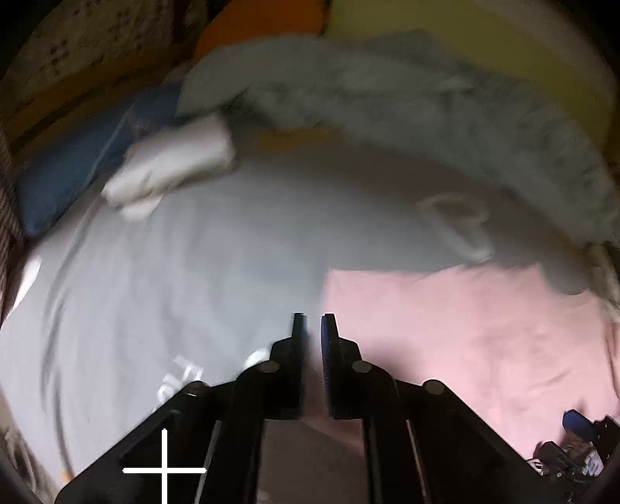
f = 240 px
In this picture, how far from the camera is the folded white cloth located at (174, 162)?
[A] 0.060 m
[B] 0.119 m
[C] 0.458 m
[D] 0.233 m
D
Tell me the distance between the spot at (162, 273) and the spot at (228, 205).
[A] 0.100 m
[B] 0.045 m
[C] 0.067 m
A
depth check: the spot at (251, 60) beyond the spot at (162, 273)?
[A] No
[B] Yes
B
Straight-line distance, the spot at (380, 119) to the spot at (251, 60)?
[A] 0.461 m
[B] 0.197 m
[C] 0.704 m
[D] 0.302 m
D
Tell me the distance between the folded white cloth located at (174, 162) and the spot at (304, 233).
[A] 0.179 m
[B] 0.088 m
A
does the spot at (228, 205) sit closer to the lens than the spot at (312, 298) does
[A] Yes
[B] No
B
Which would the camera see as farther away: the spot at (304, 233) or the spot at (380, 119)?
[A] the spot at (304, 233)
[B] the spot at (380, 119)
B
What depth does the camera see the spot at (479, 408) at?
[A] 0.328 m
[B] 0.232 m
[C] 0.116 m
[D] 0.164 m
C
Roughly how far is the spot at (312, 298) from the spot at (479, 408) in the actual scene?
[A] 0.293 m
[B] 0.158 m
B
